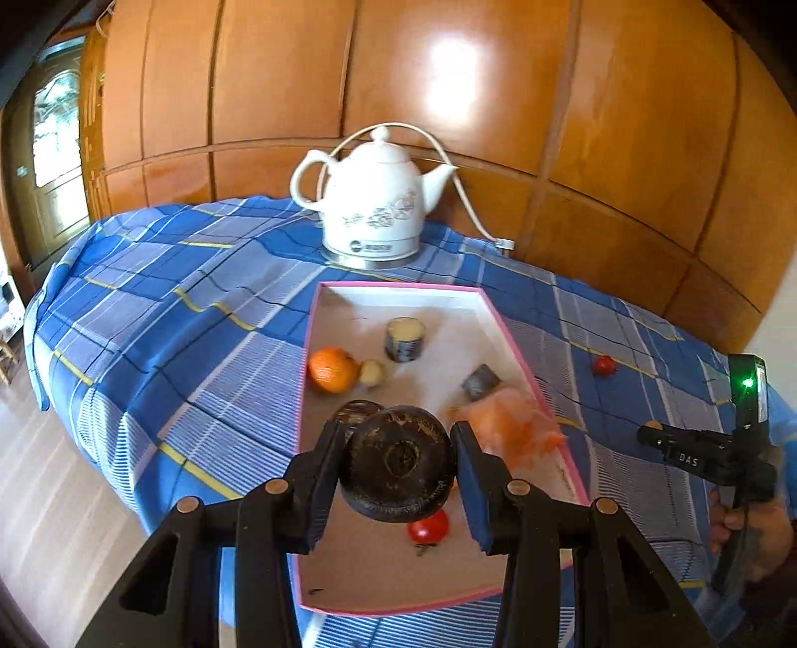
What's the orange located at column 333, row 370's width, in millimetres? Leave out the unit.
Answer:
39
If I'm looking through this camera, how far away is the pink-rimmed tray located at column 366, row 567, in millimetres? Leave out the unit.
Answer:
149
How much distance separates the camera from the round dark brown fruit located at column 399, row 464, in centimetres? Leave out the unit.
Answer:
10.1
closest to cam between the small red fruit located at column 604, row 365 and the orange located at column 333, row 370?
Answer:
orange
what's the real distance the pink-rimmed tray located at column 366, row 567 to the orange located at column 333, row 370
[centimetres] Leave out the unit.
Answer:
14.2
